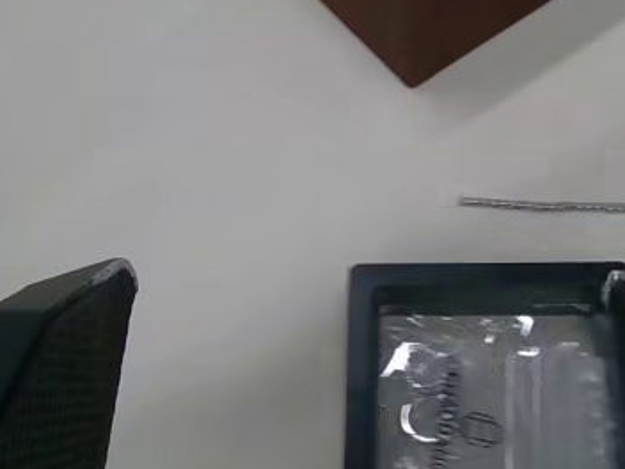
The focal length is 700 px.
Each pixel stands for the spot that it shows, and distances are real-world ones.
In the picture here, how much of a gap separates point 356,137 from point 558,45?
0.072 m

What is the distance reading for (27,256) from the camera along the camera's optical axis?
21.2 cm

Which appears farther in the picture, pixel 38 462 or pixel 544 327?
pixel 544 327

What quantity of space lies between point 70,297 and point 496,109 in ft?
0.538

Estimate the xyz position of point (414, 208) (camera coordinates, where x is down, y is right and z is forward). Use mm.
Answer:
(-7, 29, 201)

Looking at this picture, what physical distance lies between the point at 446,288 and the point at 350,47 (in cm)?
9.8

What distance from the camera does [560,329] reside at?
175 mm

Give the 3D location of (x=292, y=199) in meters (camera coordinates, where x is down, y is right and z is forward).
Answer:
(-0.010, -0.006, 0.208)

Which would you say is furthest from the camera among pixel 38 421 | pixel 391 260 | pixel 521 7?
pixel 521 7

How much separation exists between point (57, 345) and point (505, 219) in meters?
0.147

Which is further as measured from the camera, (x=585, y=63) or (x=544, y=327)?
(x=585, y=63)

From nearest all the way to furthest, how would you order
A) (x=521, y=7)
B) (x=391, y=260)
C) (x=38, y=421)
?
(x=38, y=421) < (x=391, y=260) < (x=521, y=7)

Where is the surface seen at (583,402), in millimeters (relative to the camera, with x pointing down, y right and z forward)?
(41, 66, 169)

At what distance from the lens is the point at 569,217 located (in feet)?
0.630

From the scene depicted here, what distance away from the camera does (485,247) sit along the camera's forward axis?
0.192m

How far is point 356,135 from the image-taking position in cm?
21.5

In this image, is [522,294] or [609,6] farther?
[609,6]

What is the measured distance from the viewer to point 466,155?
0.206 m

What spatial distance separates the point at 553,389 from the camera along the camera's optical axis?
0.563 feet

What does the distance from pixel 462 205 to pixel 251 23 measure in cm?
10.2

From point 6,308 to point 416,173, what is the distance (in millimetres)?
148

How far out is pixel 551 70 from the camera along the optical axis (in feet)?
0.709

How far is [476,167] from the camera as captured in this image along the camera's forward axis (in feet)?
0.669
